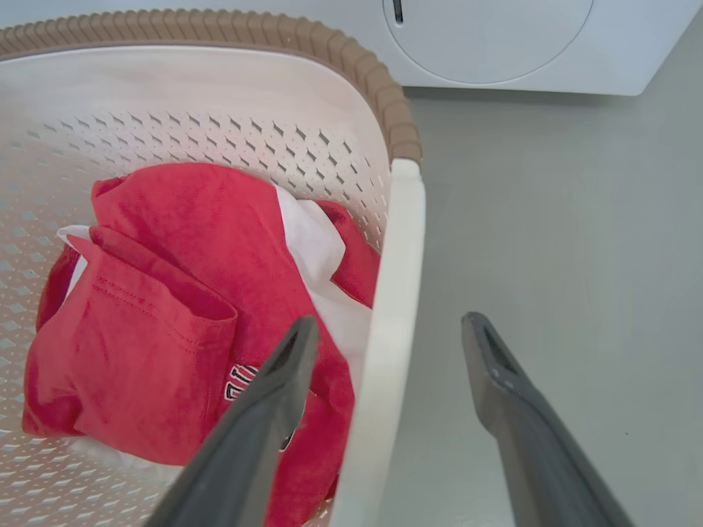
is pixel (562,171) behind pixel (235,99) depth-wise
Yes.
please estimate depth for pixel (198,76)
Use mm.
171 mm.
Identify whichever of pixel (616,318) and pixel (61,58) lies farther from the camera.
Pixel (616,318).
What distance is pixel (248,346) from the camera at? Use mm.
194 mm.
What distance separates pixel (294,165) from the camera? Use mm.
201 mm.
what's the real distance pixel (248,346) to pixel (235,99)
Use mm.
124 mm.
